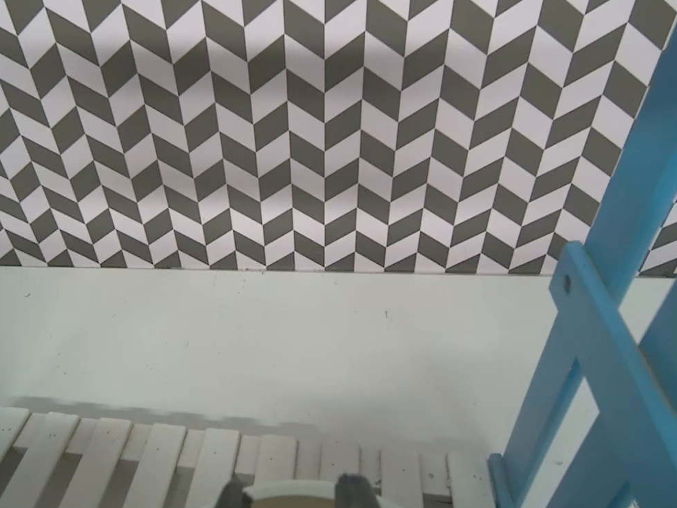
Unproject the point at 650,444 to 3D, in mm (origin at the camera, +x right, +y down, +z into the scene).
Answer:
(72, 41, 125)

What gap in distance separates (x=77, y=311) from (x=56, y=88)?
0.155 metres

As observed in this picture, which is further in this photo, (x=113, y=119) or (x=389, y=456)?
(x=113, y=119)

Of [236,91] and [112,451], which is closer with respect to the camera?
[112,451]

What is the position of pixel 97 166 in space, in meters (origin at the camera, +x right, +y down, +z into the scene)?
(-0.178, -0.061, 0.314)

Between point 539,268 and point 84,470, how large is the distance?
0.341 meters

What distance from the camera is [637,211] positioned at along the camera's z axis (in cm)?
13.7

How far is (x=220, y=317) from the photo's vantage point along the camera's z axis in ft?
1.098

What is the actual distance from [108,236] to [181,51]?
0.158m

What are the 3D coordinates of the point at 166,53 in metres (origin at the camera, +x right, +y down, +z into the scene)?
(-0.109, -0.119, 0.274)

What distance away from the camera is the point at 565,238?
0.372 metres

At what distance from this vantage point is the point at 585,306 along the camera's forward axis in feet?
0.497

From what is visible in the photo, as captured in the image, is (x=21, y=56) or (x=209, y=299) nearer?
(x=21, y=56)

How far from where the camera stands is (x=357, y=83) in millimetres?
295

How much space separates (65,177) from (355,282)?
0.237m

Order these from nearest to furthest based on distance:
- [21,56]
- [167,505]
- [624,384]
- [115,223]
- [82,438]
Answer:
1. [624,384]
2. [167,505]
3. [82,438]
4. [21,56]
5. [115,223]

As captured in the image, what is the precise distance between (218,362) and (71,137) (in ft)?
0.600

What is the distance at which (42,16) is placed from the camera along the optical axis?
255mm

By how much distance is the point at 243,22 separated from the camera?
268 millimetres

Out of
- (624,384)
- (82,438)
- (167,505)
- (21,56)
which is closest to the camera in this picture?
(624,384)

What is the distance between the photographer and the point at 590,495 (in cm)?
16.5

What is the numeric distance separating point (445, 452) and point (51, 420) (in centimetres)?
22.4

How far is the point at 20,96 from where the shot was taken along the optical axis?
28.2 centimetres
